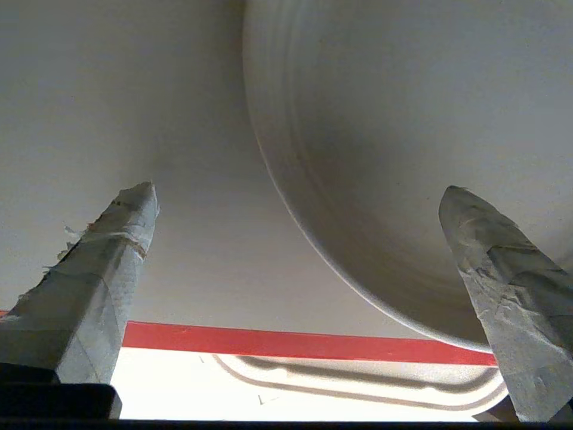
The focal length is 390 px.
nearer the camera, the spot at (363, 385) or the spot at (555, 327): the spot at (555, 327)
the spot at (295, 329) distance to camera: 14 cm
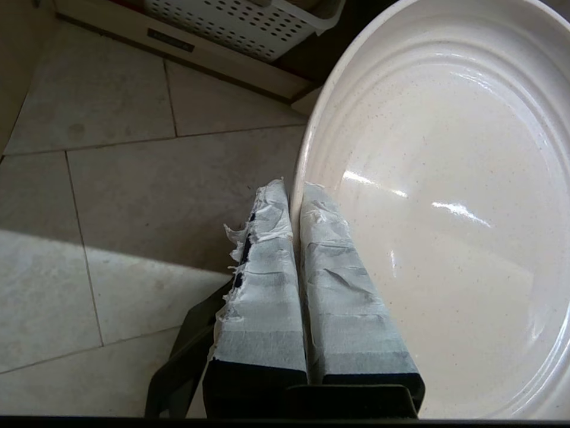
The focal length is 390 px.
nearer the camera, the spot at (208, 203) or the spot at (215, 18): the spot at (215, 18)
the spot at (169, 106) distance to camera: 66 cm
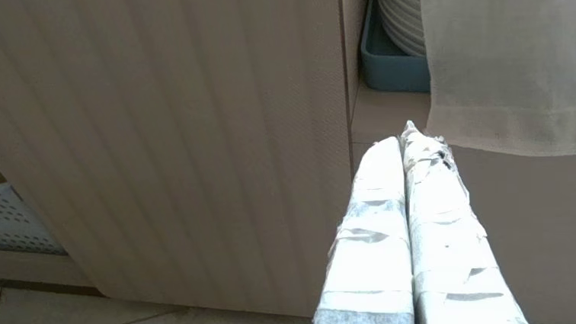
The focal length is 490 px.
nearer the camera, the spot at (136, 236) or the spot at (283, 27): the spot at (283, 27)
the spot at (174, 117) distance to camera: 47 cm
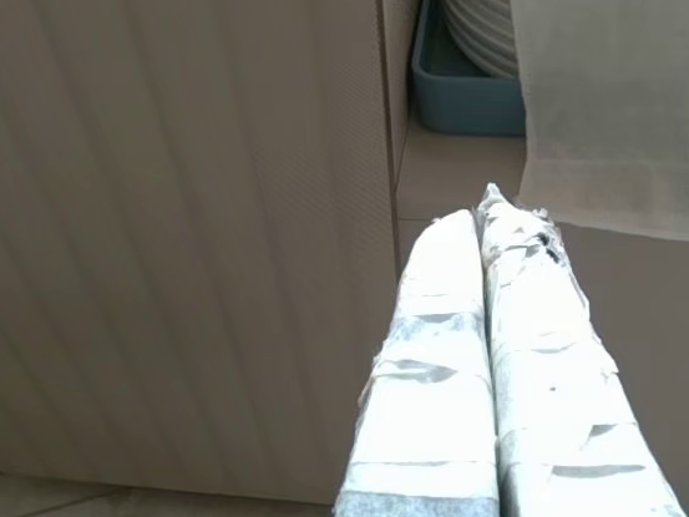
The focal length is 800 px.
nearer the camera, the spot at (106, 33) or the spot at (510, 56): the spot at (106, 33)
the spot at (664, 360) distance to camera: 51 cm
